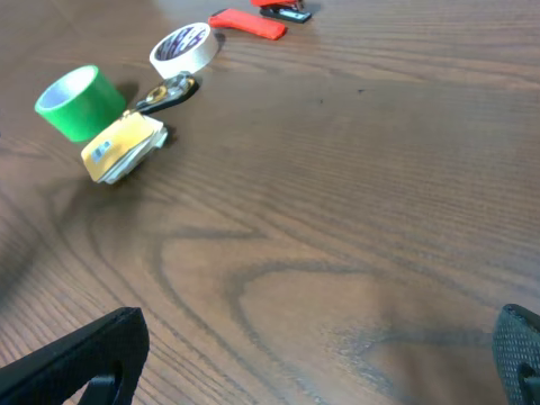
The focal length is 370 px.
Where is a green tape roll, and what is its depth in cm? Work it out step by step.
Location: (81, 102)
Opposite edges: (54, 126), (108, 81)
Apparent span = sqrt((108 - 54)^2 + (126 - 81)^2) = 70 px
Actual span ≈ 8.5 cm
Distance = focal length * actual span / apparent span = 370 * 8.5 / 70 = 44.9 cm
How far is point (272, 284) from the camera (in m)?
0.24
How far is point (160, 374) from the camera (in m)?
0.23
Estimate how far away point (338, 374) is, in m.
0.20
